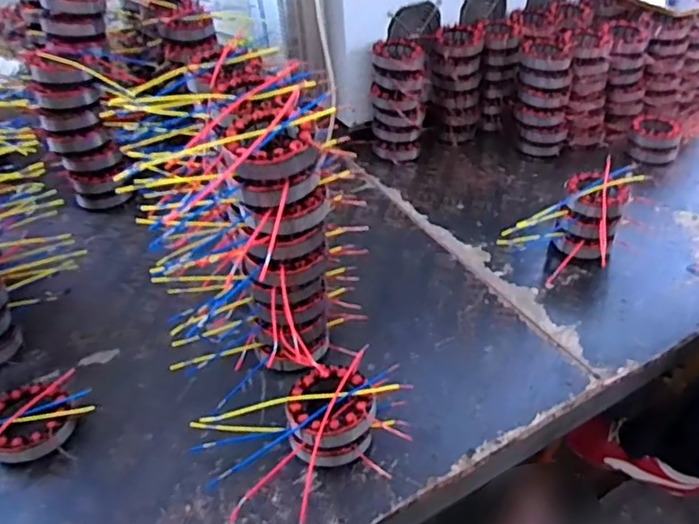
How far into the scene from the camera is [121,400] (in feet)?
2.24

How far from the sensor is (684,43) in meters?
1.08

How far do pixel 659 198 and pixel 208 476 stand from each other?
815mm

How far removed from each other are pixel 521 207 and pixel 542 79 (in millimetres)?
233

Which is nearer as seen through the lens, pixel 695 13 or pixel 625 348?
pixel 625 348

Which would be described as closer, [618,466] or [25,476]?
[25,476]

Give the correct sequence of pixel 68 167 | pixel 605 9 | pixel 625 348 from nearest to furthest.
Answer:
1. pixel 625 348
2. pixel 68 167
3. pixel 605 9

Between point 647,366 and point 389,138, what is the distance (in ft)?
1.85

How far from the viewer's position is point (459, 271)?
0.83 metres

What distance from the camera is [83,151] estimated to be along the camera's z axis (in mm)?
969

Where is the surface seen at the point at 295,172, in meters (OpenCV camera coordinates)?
(-0.048, -0.081, 0.558)

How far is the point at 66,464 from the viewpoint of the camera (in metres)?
0.63

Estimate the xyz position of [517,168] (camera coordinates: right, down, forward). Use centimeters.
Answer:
(30.1, -16.5, 106.2)

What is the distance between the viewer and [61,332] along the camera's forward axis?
793mm

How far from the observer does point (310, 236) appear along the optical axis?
0.62 meters

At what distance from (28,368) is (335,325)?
381mm

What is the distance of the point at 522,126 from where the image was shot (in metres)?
1.06

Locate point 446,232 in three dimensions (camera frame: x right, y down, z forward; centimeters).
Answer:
(14.7, -4.4, 89.8)

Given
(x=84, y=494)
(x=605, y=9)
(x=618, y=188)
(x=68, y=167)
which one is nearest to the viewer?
(x=84, y=494)

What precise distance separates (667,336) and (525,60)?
523 mm

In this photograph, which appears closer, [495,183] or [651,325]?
[651,325]

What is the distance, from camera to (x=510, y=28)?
108.2cm

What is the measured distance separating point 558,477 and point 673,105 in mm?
757
